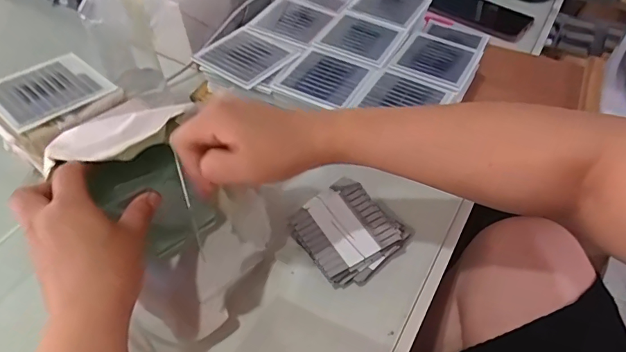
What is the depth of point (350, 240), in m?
0.43
